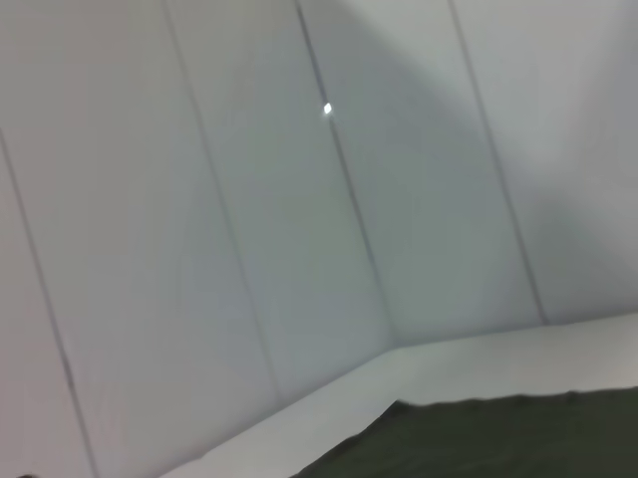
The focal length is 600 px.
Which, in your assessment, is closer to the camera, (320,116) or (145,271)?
(145,271)

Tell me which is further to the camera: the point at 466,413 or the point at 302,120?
the point at 302,120

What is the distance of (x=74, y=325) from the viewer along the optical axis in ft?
3.098

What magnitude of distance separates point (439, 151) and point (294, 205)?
0.331 m

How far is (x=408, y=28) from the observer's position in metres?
1.280

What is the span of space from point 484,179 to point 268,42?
1.864ft

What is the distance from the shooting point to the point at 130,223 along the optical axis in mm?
1045

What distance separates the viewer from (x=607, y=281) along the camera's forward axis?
1116mm

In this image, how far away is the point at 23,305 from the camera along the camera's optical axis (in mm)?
895

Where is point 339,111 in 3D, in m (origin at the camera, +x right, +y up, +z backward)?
(0.035, 0.309, -1.434)

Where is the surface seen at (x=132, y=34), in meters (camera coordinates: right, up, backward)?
(-0.355, 0.382, -1.124)

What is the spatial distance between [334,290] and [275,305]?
17.5cm

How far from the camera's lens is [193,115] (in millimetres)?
1183

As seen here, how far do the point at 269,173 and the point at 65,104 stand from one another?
42.9 centimetres

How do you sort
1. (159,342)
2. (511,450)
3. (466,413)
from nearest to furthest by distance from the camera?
(511,450), (466,413), (159,342)

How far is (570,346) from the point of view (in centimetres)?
100.0

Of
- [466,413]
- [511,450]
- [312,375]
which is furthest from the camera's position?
[312,375]

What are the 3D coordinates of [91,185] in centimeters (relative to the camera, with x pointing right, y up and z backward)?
(-38.8, 9.2, -101.1)

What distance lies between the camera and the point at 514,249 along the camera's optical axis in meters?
1.218

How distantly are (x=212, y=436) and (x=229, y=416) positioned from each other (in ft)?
0.156

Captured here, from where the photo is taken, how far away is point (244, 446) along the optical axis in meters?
1.011

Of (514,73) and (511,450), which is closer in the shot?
(511,450)

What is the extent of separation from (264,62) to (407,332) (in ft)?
2.300
